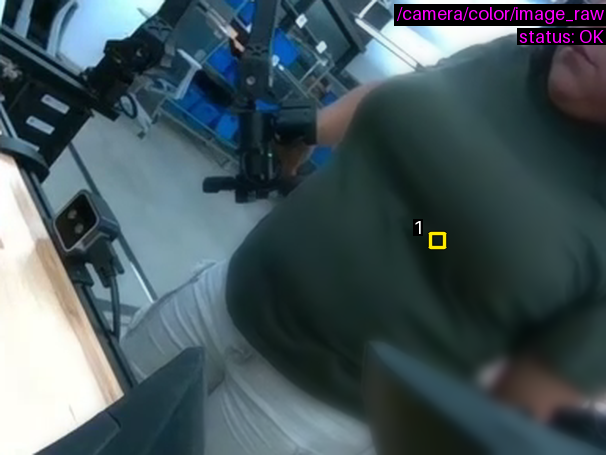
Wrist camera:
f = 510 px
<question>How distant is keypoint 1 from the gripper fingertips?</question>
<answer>Estimated at 43.4 cm.</answer>
